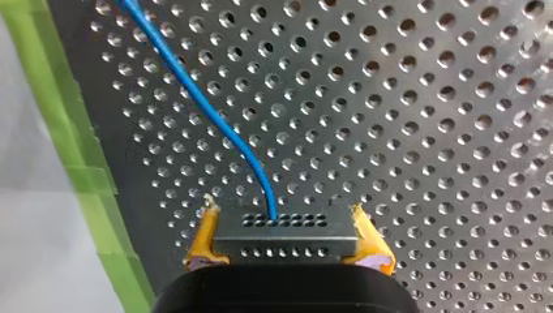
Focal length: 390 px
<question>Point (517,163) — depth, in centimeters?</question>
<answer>about 23.7cm</answer>
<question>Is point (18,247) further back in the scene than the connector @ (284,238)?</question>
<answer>yes</answer>
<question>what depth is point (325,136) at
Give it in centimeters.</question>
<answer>about 25.6cm</answer>
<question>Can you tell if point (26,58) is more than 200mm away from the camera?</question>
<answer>yes</answer>
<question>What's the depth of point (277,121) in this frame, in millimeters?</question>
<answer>about 259mm</answer>
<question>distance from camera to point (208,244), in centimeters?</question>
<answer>about 11.8cm</answer>
